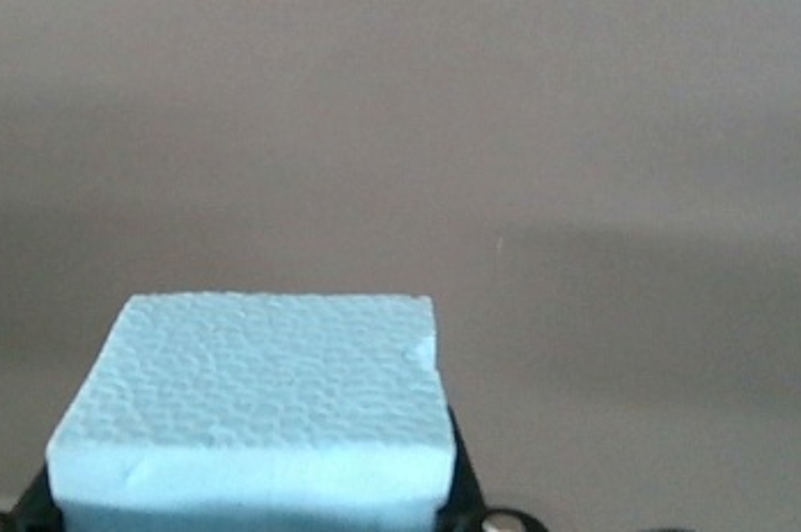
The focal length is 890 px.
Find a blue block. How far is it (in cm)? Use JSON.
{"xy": [251, 446], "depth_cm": 12.1}
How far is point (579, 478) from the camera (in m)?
0.41
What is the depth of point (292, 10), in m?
0.36
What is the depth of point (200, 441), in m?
0.12
